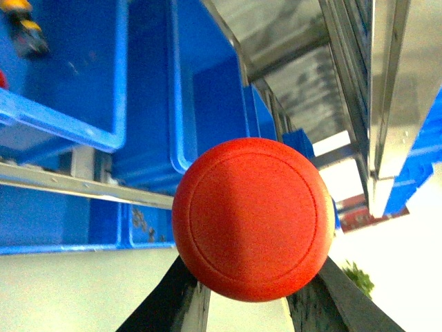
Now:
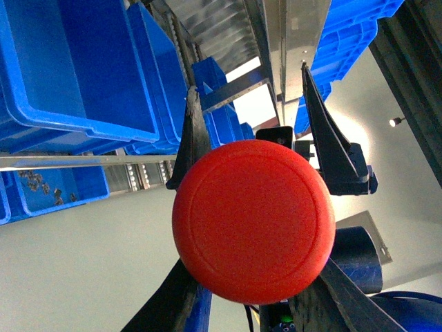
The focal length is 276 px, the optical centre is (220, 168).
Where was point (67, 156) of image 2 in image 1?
hidden
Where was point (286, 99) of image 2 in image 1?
[380, 177]
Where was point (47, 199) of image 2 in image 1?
[144, 236]
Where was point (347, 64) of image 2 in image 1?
out of view
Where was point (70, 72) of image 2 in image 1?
[192, 133]
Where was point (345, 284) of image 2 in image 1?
on the gripper
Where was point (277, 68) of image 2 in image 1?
[374, 144]
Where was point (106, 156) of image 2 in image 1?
hidden
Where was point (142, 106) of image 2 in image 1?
hidden
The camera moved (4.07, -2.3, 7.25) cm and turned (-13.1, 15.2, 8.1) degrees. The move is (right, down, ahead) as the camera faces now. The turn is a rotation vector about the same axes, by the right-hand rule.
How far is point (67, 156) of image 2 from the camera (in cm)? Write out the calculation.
Same point in image 1: hidden, so can't triangulate
Depth ≈ 51.8 cm
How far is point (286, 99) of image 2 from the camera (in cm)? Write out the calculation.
Same point in image 1: (380, 177)
Lens distortion: small
Without the rotation = (380, 177) rotated by (13.1, -15.2, -8.1) degrees = (292, 99)
Parallax in x = 292 - 286 = 6 px, too small to triangulate
Depth ≈ 92.6 cm
